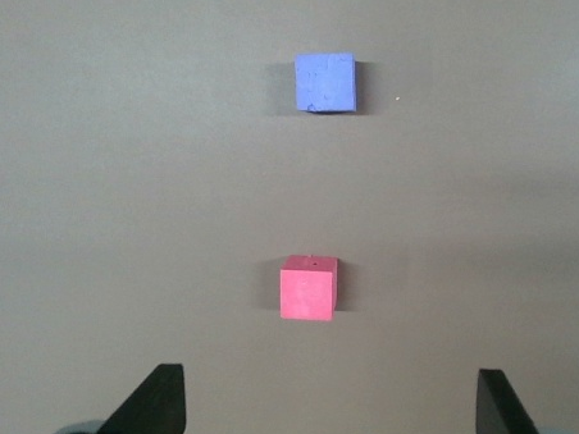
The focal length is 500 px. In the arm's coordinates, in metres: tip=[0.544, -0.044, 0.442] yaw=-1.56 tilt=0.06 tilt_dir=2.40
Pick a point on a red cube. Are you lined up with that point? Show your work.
Red cube: pixel (309, 288)
Spot straight below the gripper: (368, 212)
Offset right in the image ≈ -0.068 m
Offset up in the image ≈ -0.079 m
Image right, in the arm's axes = (cos(yaw), sin(yaw)) = (cos(-1.56), sin(-1.56)) = (0.011, -1.000)
Image up, in the arm's axes = (-sin(yaw), cos(yaw)) = (1.000, 0.011)
Move = offset right × image right + offset up × image up = -0.068 × (0.011, -1.000) + (-0.079) × (1.000, 0.011) = (-0.080, 0.067) m
Goal = tip + move = (0.544, -0.044) + (-0.080, 0.067) = (0.464, 0.023) m
Distance to move = √((-0.080)² + 0.067²) = 0.104 m
Lined up (within 0.02 m)? 0.104 ≥ 0.02, so no
